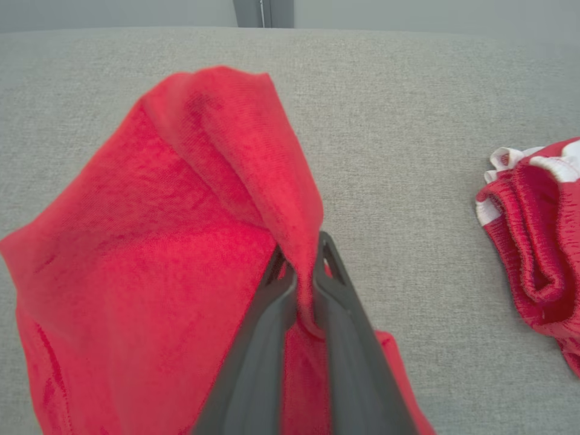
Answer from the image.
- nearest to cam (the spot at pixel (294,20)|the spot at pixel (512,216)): spot at pixel (512,216)
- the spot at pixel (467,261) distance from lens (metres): 0.21
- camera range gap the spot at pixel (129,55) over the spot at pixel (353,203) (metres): 0.05
